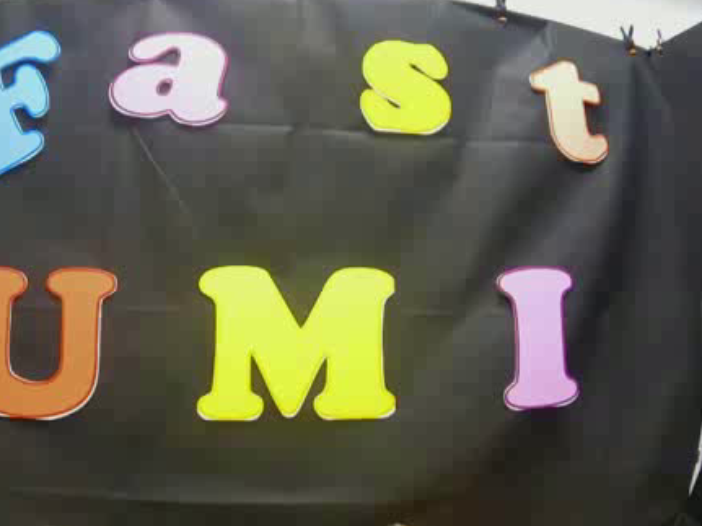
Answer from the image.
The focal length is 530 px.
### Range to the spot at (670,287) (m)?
Depth: 0.980 metres.

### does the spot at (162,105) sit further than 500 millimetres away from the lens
yes

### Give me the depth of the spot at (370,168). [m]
The camera is 0.919 metres from the spot at (370,168).

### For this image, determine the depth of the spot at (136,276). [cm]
It's about 79.7 centimetres away.

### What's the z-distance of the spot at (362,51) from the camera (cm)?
Roughly 97.1 centimetres.

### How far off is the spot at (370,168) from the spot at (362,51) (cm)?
That's roughly 29.6 centimetres.

